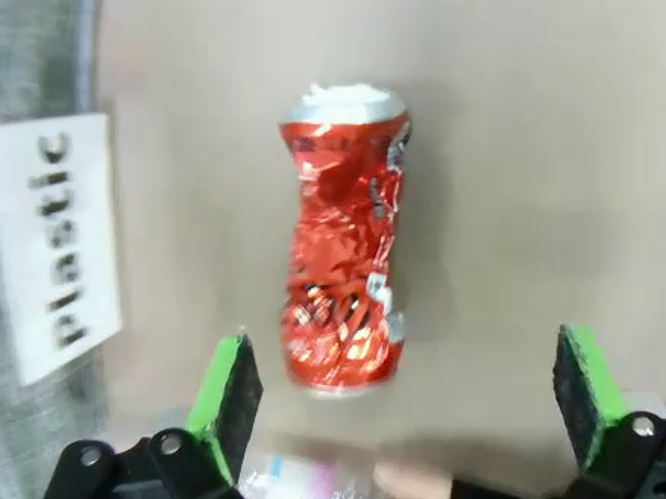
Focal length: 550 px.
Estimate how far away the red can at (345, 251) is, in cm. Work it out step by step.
Actual span ~ 12.3 cm
Edges: (345, 85), (345, 392)
Span in the image = 392 - 85 = 307 px
Depth = focal length * actual span / span in the image = 550 * 12.3 / 307 = 22.0 cm
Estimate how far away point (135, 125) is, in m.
0.237
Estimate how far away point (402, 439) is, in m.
0.285
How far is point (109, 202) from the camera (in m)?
0.238
